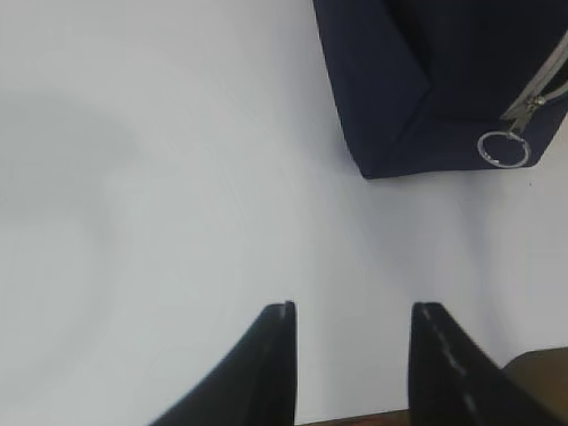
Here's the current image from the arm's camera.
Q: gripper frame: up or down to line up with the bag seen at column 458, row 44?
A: up
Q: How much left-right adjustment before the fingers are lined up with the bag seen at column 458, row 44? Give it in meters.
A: right 0.051 m
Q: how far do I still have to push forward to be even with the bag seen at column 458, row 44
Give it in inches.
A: 7.0 in
